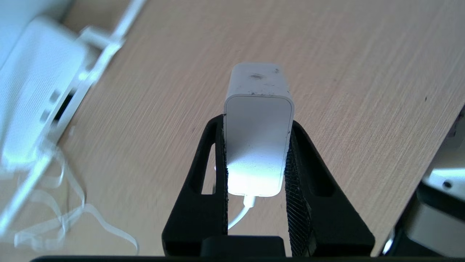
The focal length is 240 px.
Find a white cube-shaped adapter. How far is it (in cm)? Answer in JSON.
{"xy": [259, 104], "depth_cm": 9.8}
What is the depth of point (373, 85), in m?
0.28
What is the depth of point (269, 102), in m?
0.10
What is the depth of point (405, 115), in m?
0.26
